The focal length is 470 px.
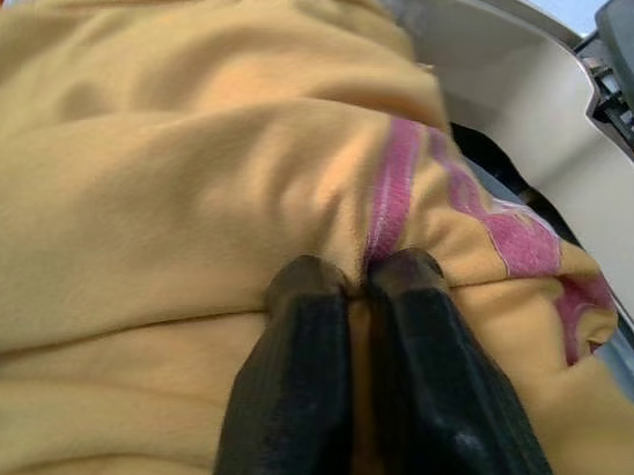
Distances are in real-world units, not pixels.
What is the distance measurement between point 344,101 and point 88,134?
0.059 meters

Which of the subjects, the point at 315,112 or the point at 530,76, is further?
the point at 530,76

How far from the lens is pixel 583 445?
0.087 metres

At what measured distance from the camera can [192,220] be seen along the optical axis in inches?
3.68

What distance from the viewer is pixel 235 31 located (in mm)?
116

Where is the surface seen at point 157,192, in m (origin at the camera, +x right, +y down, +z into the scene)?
(-0.031, -0.009, 0.090)

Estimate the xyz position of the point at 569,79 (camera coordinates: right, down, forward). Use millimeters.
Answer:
(198, -124, 366)

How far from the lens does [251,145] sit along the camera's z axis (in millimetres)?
99

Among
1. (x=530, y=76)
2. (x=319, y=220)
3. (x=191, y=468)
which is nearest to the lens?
(x=191, y=468)

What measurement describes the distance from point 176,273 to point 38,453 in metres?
0.037

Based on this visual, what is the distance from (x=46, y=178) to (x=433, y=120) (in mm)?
95

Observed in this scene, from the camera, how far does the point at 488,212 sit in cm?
11.4

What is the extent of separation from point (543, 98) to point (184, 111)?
35.4 centimetres

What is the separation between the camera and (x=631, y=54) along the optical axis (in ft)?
1.145

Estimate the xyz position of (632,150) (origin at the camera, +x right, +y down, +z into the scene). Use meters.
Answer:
(0.242, -0.066, 0.357)

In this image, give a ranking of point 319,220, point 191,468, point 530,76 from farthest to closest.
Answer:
point 530,76 → point 319,220 → point 191,468

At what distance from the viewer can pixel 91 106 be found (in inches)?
4.10

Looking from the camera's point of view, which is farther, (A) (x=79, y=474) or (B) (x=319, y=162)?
(B) (x=319, y=162)

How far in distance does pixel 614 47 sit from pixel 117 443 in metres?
0.424

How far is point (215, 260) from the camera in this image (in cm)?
9.5

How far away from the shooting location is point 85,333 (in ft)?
0.284

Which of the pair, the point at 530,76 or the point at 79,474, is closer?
the point at 79,474

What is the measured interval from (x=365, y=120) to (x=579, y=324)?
7.0 centimetres
